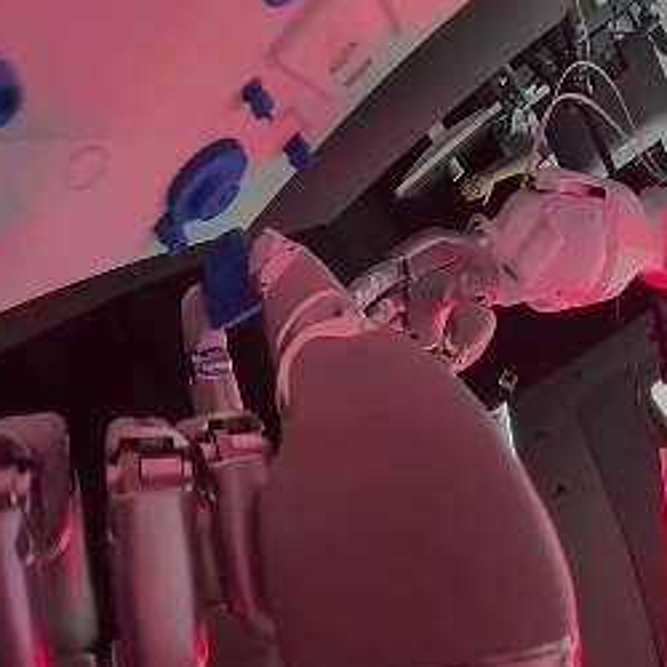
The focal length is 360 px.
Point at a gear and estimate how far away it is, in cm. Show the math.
Location: (209, 185)
Edge pixels: (157, 236), (244, 149)
Size in pixels = sqrt((244 - 157)**2 + (236 - 149)**2) = 123 px
True size ~ 7.6 cm
Distance = focal length * true size / size in pixels = 360 * 7.6 / 123 = 22.2 cm
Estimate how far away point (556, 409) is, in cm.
220.8
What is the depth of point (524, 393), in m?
2.641
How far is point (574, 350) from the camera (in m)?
2.408
